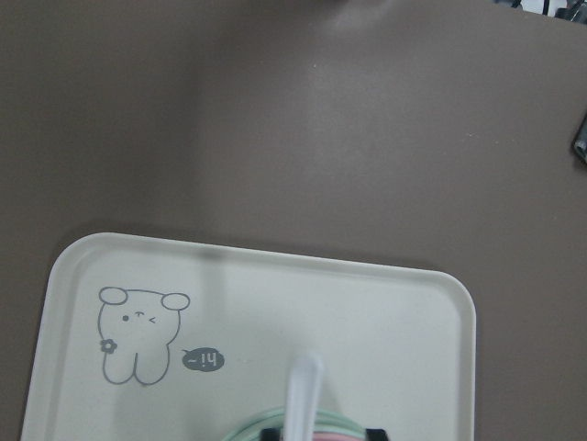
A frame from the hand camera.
Q: Give the depth of the spot at 515,379 relative to the camera. Give it in millimetres.
A: approximately 345 millimeters
Q: What distance is there between the spot at 527,329 and the spot at 515,379 (millimetres)?
A: approximately 42 millimeters
Q: How long would a straight line from the spot at 140,334 to the spot at 63,194 be (millimetres)?
A: approximately 111 millimeters
Q: Estimate depth: the spot at 278,244. Give it in millimetres.
A: approximately 322 millimeters
Q: distance the spot at 278,244 and the spot at 29,74
Give it in millimetres.
A: approximately 217 millimeters
Q: distance from camera to the spot at 63,194 (millimetres)?
A: approximately 297 millimeters
Q: Can you see whether the spot at 527,329 or the spot at 49,121 is farther from the camera?
A: the spot at 527,329
Q: From where this photo was taken, how far away is the spot at 140,334 (millimetres)?
A: approximately 291 millimeters
